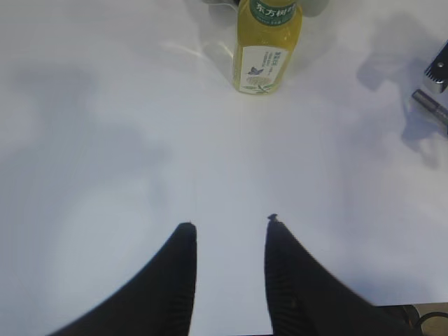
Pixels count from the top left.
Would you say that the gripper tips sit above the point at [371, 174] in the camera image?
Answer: no
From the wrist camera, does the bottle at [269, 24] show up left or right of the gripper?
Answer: right
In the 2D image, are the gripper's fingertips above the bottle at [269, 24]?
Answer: no
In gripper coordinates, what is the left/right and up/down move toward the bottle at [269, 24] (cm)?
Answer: 3.6 cm to the right and 7.2 cm up
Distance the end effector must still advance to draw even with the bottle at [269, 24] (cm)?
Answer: 22.6 cm
